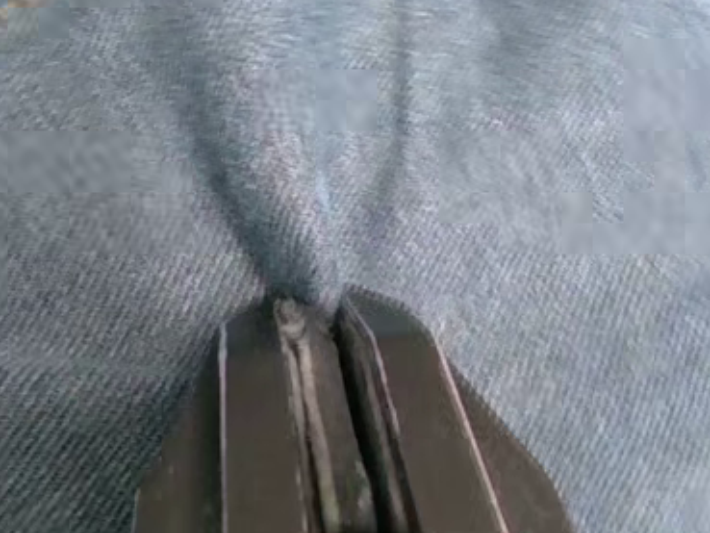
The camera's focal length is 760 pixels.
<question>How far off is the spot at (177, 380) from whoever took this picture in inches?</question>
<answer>Maybe 3.4 inches.</answer>
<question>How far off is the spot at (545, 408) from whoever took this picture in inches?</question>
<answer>Maybe 3.9 inches.</answer>
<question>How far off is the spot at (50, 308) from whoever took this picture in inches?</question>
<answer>Maybe 3.4 inches.</answer>
